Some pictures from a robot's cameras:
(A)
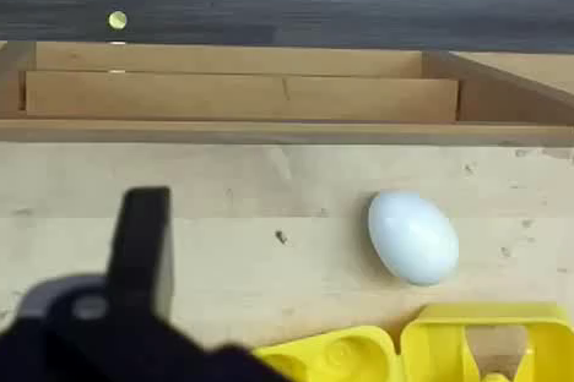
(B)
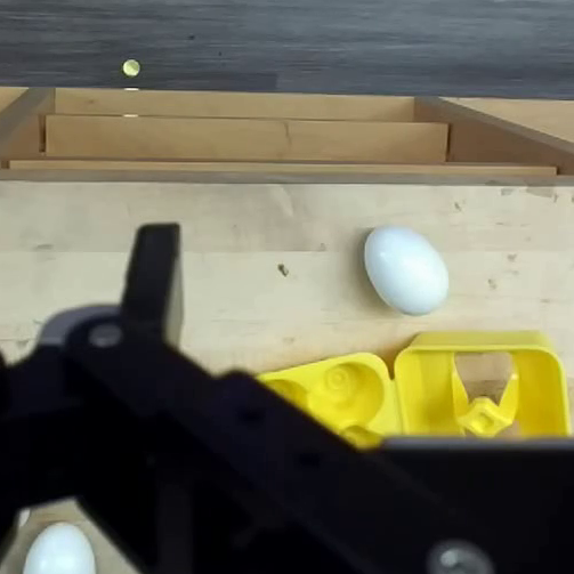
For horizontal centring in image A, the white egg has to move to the left.
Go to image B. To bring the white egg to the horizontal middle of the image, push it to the left.
